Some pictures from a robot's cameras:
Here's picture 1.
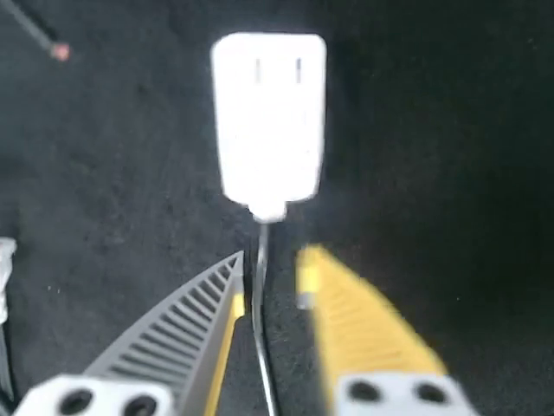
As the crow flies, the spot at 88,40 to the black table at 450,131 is 130mm.
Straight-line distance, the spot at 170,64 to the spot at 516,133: 124mm.
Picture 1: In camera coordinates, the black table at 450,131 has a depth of 141mm.
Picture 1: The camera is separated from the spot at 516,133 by 140mm.
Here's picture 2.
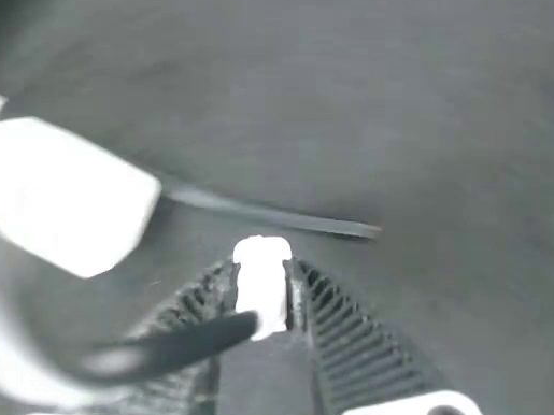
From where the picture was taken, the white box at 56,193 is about 144mm away.
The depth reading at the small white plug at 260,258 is 125mm.
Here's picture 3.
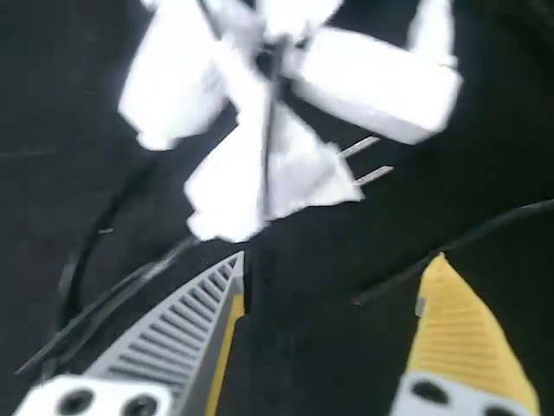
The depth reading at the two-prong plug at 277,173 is 143mm.
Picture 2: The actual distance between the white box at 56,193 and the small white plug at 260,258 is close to 65mm.
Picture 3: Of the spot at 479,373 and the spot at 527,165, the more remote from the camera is the spot at 527,165.
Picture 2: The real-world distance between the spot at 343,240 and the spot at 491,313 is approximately 63mm.
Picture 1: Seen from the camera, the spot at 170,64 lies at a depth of 137mm.
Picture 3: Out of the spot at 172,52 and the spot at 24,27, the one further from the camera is the spot at 24,27.
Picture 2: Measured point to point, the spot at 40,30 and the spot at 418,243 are 148mm apart.
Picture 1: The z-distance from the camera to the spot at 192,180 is 151mm.
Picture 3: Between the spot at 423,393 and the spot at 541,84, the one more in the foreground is the spot at 423,393.
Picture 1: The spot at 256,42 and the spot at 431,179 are 83mm apart.
